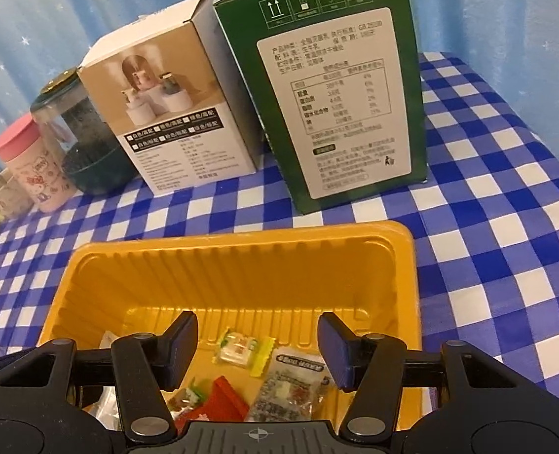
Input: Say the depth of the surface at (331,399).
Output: 22.5 centimeters
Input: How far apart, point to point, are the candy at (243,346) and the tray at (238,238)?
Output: 7.8 centimeters
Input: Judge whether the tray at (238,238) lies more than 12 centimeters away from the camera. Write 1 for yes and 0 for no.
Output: 1
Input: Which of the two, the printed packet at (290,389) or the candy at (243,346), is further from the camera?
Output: The candy
